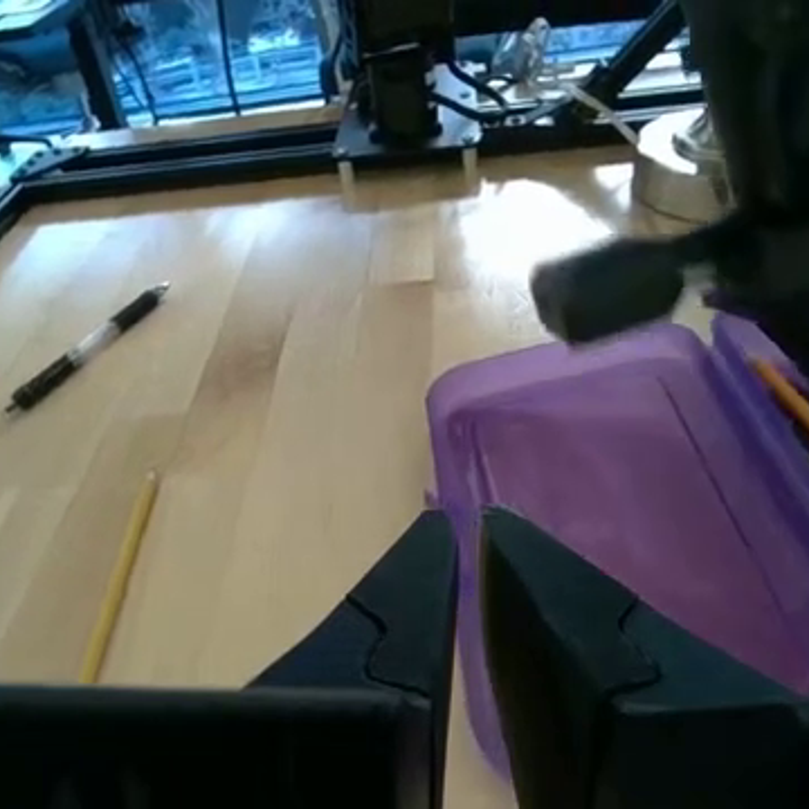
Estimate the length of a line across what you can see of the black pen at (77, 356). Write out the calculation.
True size: about 13.8 cm
Edges: (7, 411), (167, 288)
Size in the image = sqrt((167 - 7)^2 + (411 - 288)^2) = 202 px
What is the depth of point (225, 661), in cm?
29.7
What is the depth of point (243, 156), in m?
0.66
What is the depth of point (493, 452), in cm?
36.1
